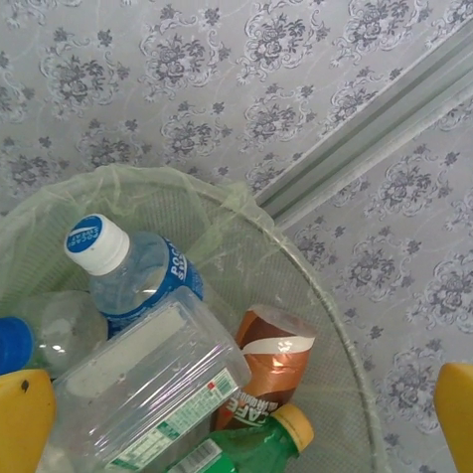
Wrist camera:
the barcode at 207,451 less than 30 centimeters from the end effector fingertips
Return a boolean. True
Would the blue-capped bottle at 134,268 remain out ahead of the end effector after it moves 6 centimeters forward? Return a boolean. True
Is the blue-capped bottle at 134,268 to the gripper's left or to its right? Left
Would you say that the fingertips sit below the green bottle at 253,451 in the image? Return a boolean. False
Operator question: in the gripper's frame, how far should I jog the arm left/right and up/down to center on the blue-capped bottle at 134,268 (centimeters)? 6.4 centimeters to the left, 4.2 centimeters down
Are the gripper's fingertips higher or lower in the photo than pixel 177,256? Lower
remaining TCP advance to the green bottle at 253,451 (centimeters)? 9.4 centimeters
